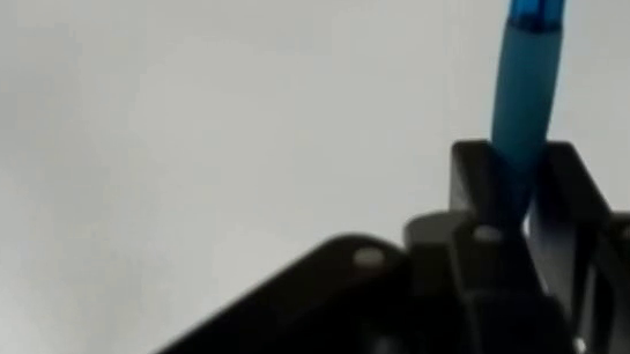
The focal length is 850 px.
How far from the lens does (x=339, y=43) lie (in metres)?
0.546

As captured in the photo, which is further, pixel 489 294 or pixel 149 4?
pixel 149 4

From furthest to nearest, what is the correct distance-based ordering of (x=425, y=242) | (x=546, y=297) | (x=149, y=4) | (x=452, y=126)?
(x=452, y=126)
(x=149, y=4)
(x=425, y=242)
(x=546, y=297)

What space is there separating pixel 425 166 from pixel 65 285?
0.811 ft

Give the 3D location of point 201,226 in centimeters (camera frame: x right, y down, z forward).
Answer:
(-7.3, 3.1, 55.9)

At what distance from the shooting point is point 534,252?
0.512 feet

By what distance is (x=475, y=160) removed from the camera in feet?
0.513

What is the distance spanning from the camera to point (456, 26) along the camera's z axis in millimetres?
562

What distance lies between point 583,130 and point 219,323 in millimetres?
561

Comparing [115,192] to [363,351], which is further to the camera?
[115,192]

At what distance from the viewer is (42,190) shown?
1.742 feet

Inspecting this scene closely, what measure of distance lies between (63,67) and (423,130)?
9.30 inches

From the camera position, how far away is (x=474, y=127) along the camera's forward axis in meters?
0.582

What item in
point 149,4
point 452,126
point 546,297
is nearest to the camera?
point 546,297

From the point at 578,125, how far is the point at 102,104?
341 millimetres

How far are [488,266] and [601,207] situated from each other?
0.031 m

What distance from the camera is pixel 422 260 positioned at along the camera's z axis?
12.9cm

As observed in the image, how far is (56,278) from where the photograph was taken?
1.798 feet

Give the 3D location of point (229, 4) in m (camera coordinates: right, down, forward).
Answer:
(-0.053, -0.108, 0.523)

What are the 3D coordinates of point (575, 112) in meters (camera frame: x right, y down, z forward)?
(0.193, -0.048, 0.619)

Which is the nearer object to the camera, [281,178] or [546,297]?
[546,297]

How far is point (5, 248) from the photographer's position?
21.10 inches

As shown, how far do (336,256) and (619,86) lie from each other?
0.559 metres
